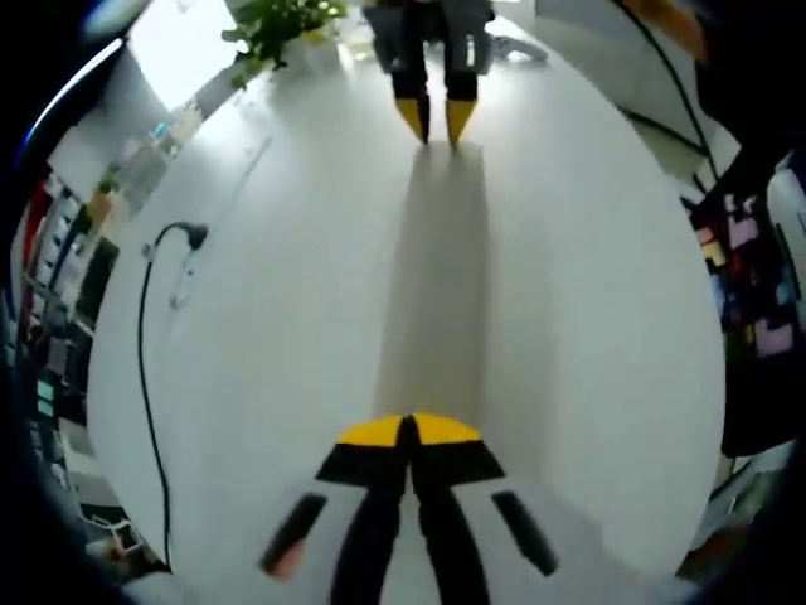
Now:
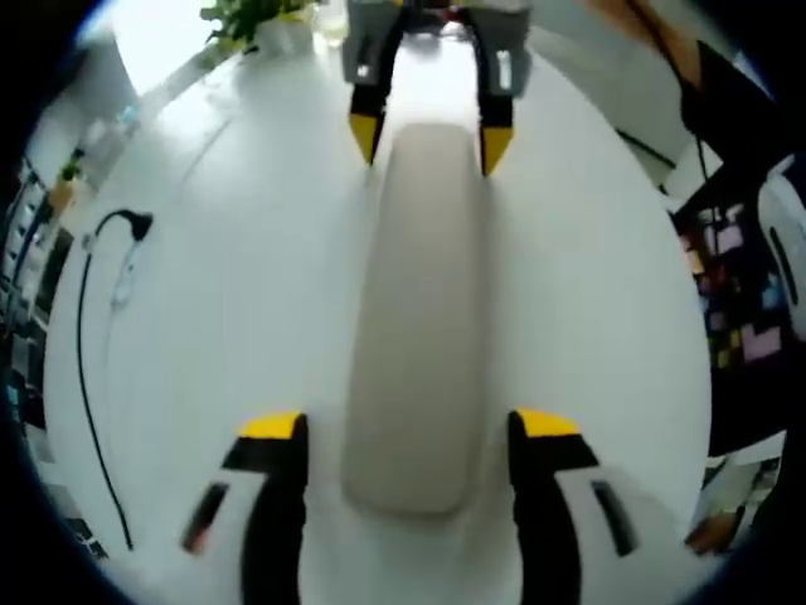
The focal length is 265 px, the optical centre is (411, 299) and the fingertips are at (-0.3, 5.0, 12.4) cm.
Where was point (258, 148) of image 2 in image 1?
[300, 163]
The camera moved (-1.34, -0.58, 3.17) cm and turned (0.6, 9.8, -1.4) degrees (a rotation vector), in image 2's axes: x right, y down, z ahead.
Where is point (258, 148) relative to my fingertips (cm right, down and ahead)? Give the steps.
Match in image 1: (300, 163)
Lens distortion: too large to triangulate
Depth by eye: about 20.4 cm
Right of the camera: about -15.5 cm
Down from the camera: about -15.4 cm
From the fingertips = (right, down, depth) - fingertips = (-15.5, -15.4, 20.4) - (-0.3, 5.0, 12.4) = (-15.2, -20.4, 8.0) cm
Is that point where the fingertips would close? no
